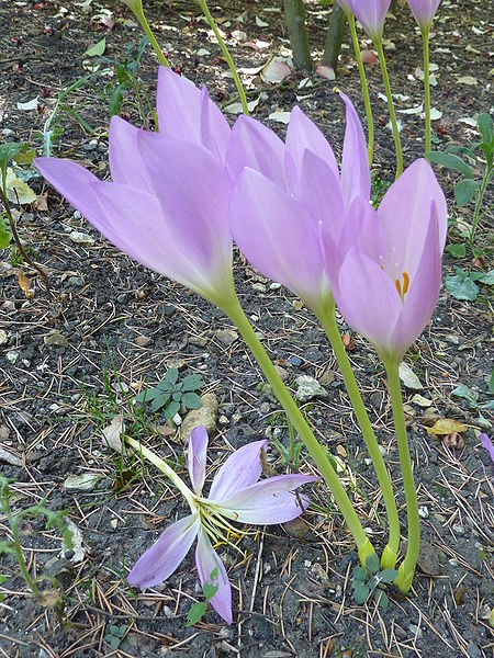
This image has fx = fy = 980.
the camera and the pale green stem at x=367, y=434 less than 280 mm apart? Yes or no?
No.
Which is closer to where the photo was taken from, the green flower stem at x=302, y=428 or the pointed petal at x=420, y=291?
pointed petal
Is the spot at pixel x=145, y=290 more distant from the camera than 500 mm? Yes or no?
Yes.
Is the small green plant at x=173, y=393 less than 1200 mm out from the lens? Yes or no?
Yes.
